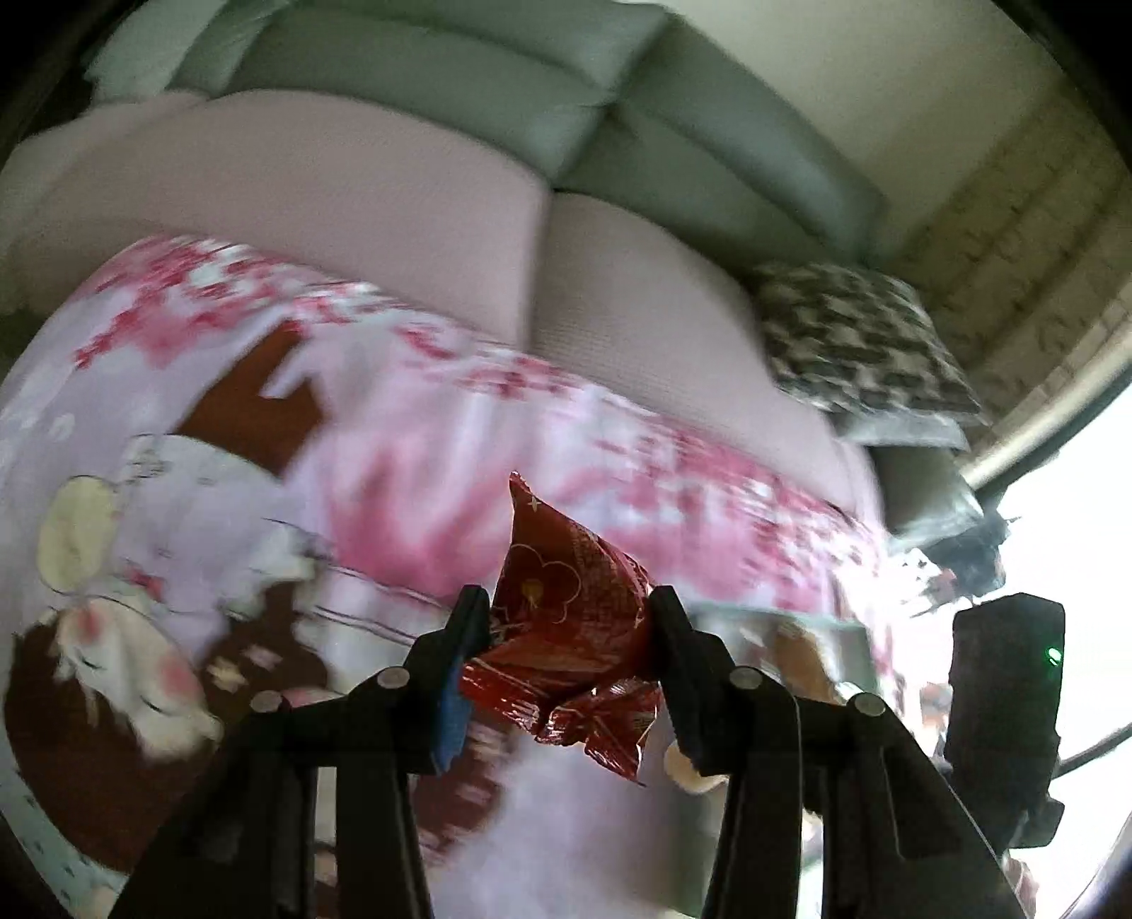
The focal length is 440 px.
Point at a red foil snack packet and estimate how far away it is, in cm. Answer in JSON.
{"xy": [567, 668], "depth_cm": 10.0}
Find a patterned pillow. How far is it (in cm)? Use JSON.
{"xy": [855, 343], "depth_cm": 55.3}
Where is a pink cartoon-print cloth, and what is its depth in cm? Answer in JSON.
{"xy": [736, 534], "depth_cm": 38.4}
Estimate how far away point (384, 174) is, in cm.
39.2
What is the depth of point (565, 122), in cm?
61.5
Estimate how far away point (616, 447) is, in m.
0.354
